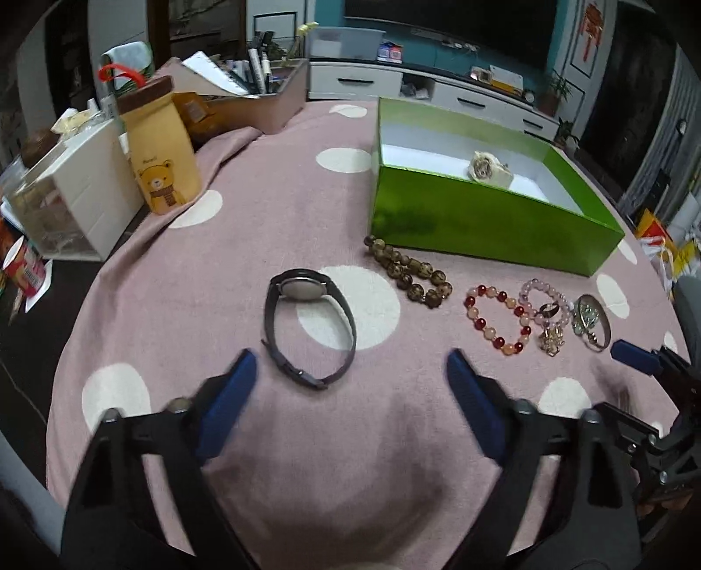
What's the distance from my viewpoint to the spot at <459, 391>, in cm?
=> 9.5
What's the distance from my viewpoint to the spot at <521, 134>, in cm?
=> 29.0
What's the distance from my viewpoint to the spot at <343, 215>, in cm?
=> 24.3
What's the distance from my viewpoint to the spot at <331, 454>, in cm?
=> 12.4
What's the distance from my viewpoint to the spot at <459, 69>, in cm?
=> 151.1
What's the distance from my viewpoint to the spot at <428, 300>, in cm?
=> 18.7
